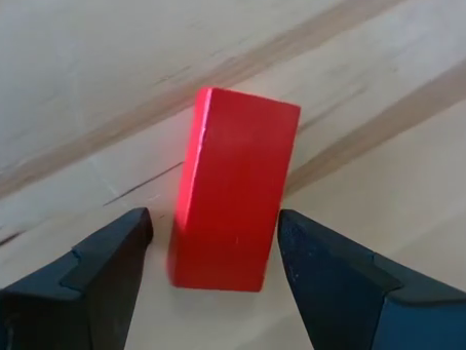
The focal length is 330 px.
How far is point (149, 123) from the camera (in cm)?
10.3
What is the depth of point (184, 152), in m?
0.11
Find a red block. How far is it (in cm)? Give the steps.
Pixel: (244, 123)
Opposite edges: (211, 288), (250, 95)
Size in pixels = sqrt((250 - 211)^2 + (288 - 95)^2) = 197 px
Actual size ≈ 5.9 cm
Distance = focal length * actual size / size in pixels = 330 * 5.9 / 197 = 9.9 cm
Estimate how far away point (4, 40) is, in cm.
9.1
